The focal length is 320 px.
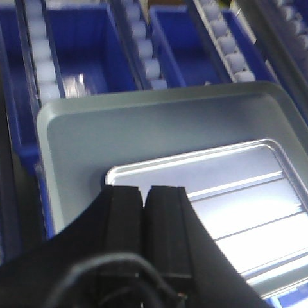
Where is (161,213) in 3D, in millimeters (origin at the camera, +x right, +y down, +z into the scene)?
(2, 17, 94)

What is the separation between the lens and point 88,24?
99.0cm

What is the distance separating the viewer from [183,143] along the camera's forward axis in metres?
0.39

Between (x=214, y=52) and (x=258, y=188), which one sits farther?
(x=214, y=52)

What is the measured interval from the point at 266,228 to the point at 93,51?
35.63 inches

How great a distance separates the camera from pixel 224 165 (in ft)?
1.27

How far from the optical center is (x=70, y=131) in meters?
0.34

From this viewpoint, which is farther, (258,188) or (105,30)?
(105,30)

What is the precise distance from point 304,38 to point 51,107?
451 millimetres

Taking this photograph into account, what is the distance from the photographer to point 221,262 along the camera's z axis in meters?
0.08

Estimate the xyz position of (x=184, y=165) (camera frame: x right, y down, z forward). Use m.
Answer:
(0.035, 0.013, 0.368)

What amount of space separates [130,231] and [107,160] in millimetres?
260

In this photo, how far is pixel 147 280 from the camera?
0.07 m

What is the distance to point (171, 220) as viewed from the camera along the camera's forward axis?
0.09 metres

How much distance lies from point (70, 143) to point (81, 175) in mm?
39

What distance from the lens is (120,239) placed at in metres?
0.08

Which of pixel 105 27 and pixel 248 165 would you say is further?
pixel 105 27
